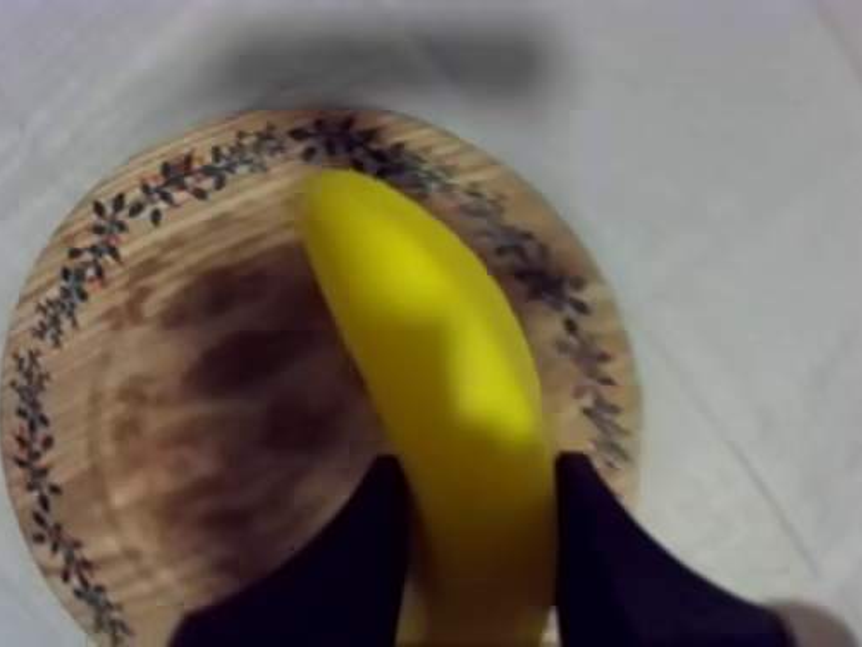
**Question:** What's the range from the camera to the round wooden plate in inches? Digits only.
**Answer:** 10.7

